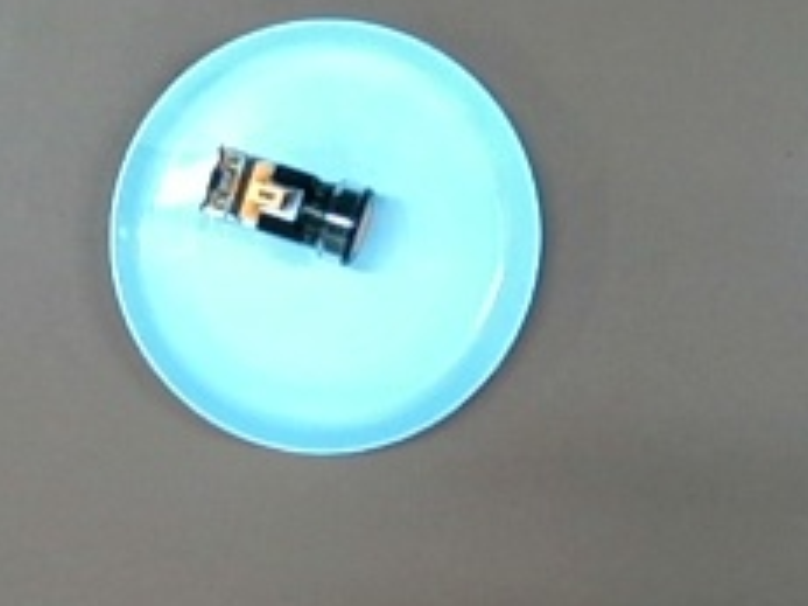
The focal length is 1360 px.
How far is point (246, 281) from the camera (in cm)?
60.0
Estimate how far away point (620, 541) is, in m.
0.61
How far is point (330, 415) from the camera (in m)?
0.60
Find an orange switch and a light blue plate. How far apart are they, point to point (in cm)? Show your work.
Orange switch: at (292, 208), depth ≈ 56.1 cm
Light blue plate: at (376, 362), depth ≈ 60.2 cm
Gap across the image ≈ 7.2 cm
Depth gap = 60.2 − 56.1 = 4.1 cm
Distance = √(gap across the image² + depth gap²) = √(7.2² + 4.1²) = 8.3 cm
